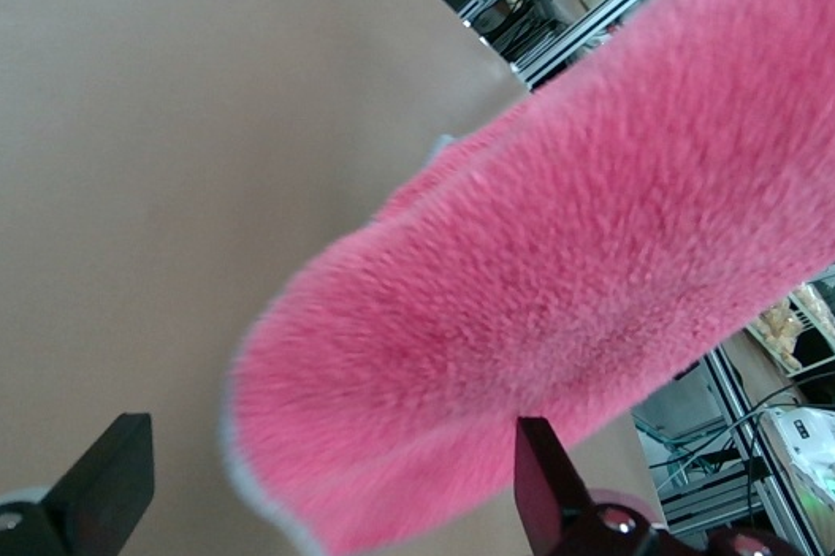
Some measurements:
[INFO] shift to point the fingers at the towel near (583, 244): 6.8 centimetres right and 4.9 centimetres up
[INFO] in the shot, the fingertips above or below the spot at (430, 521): above
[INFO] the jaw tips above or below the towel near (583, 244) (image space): below
